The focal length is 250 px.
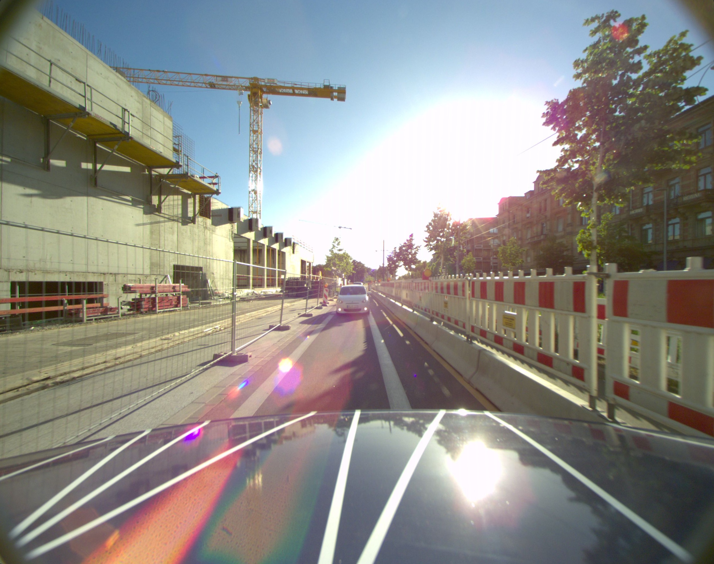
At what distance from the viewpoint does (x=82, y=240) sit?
10.5m

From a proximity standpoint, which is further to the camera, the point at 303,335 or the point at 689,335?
the point at 303,335

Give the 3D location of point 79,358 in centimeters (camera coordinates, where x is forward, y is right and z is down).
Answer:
(503, -560, 148)

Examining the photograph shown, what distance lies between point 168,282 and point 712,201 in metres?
41.4

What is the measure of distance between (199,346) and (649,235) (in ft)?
134

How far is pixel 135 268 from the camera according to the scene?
12711 mm

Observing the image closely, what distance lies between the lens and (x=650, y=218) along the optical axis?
25375 millimetres

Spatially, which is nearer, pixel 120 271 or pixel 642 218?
pixel 120 271

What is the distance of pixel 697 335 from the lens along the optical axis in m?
1.34

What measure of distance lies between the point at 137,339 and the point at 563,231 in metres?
48.0

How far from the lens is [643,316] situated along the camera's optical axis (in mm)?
1569

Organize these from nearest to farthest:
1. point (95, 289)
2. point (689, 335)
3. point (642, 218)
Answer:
point (689, 335)
point (95, 289)
point (642, 218)

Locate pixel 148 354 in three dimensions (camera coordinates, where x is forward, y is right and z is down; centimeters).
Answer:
(548, -460, 152)

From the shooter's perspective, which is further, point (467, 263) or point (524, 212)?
point (524, 212)

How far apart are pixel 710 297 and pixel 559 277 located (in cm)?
1817

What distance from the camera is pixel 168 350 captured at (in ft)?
19.6

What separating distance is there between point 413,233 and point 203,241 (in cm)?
1803

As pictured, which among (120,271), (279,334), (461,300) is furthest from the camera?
(120,271)

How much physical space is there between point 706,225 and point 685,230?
120cm

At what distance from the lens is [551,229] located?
39242 millimetres

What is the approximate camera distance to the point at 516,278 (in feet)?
176

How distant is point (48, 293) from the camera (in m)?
14.9

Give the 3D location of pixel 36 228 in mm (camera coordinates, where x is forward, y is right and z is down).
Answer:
(9136, -11734, -2053)
